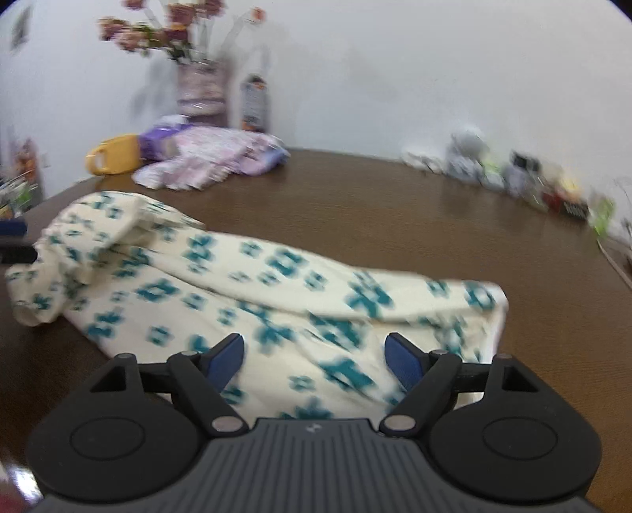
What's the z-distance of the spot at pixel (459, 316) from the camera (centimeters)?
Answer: 17.3 cm
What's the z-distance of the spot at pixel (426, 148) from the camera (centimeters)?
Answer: 65.5 cm
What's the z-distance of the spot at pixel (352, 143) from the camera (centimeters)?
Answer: 70.2 cm
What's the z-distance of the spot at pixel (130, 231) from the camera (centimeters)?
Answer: 22.6 cm
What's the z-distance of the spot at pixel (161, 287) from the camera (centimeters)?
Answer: 19.8 cm
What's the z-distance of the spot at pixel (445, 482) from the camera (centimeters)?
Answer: 3.7 cm
